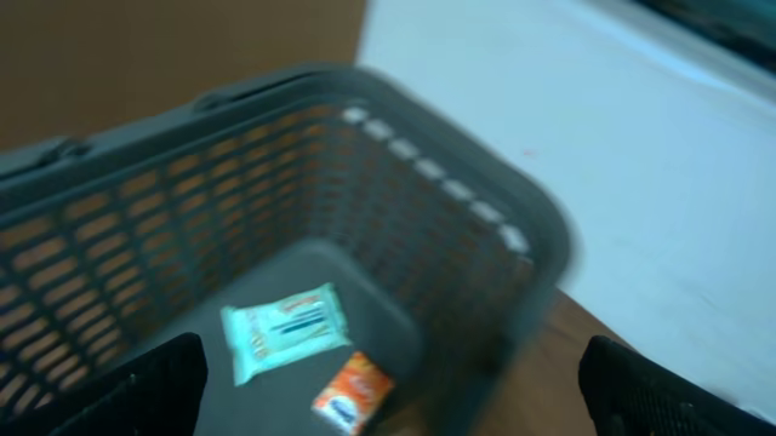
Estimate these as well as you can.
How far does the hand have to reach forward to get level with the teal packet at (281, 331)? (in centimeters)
27.1 centimeters.

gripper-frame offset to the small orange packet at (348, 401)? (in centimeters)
Left: 4.4 centimeters, then down: 27.4 centimeters, then forward: 20.9 centimeters.

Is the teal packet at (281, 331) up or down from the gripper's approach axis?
Down.

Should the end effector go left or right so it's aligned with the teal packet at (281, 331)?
Left.

